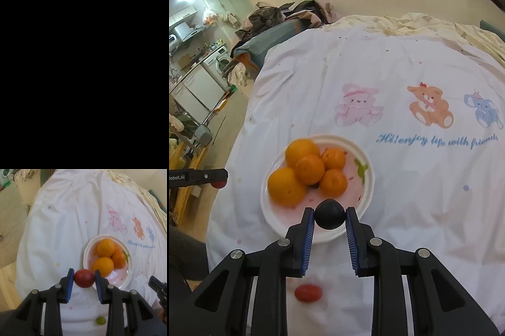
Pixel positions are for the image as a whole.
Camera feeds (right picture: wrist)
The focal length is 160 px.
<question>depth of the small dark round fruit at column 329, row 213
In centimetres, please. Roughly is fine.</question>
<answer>12 centimetres</answer>
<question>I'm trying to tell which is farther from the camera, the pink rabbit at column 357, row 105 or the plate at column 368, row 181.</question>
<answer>the pink rabbit</answer>
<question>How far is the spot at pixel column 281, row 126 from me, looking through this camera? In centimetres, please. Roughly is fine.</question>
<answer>35 centimetres</answer>
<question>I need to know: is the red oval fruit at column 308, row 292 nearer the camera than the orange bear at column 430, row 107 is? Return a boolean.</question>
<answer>true</answer>
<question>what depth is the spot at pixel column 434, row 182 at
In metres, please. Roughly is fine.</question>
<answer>0.22 metres</answer>
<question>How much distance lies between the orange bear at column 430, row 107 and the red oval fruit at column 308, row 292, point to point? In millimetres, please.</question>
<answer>400 millimetres</answer>
